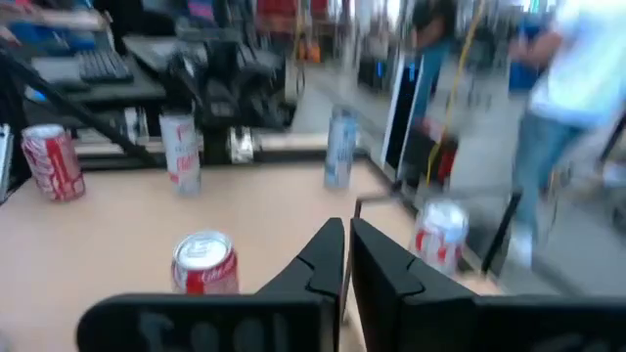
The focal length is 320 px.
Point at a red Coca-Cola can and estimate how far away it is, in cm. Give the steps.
Location: (46, 140)
Edges: (41, 125), (64, 200)
Size in the image = sqrt((64 - 41)^2 + (200 - 125)^2) = 78 px
Physical size ≈ 13.2 cm
Depth = focal length * physical size / size in the image = 320 * 13.2 / 78 = 54.2 cm
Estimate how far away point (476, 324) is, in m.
0.035
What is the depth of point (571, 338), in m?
0.034
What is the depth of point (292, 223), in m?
0.567
